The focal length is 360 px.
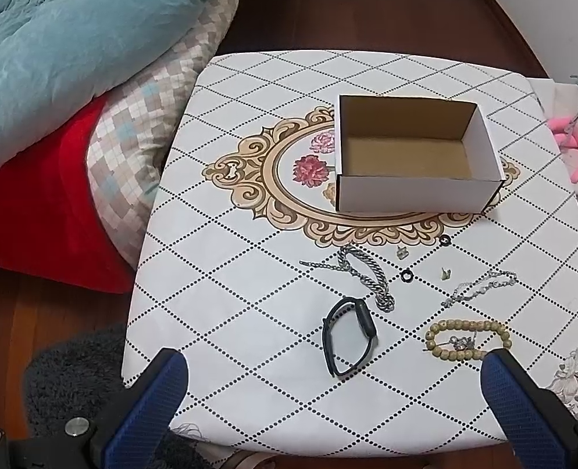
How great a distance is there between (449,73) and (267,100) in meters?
0.293

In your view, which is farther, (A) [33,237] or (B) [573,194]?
(A) [33,237]

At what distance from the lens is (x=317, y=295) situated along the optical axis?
1.162 ft

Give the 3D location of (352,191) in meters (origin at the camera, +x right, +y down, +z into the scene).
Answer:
(0.064, -0.044, 0.356)

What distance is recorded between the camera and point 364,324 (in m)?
0.326

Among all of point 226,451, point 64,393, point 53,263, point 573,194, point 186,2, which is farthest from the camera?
point 53,263

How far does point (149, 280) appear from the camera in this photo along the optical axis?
14.92 inches

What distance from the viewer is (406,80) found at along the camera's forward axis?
484 millimetres

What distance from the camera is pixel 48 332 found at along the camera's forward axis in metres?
0.826

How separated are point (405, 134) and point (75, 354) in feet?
1.530

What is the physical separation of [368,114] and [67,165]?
407 millimetres

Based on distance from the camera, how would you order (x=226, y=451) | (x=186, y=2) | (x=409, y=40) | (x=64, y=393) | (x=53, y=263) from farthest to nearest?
(x=409, y=40)
(x=53, y=263)
(x=186, y=2)
(x=226, y=451)
(x=64, y=393)

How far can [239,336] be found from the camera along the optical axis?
0.343 metres

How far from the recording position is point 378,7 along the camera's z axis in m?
1.343

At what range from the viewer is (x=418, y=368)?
31.0cm

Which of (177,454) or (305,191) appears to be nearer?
(177,454)

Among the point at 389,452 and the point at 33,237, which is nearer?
the point at 389,452

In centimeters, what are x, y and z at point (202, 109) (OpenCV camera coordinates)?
(-13.0, -18.1, 48.9)

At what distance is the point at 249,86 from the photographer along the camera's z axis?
503mm

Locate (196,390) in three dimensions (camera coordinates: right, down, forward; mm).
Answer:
(-95, 152, 322)

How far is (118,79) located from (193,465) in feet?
1.686

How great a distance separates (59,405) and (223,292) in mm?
213

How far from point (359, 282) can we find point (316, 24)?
131.9 centimetres
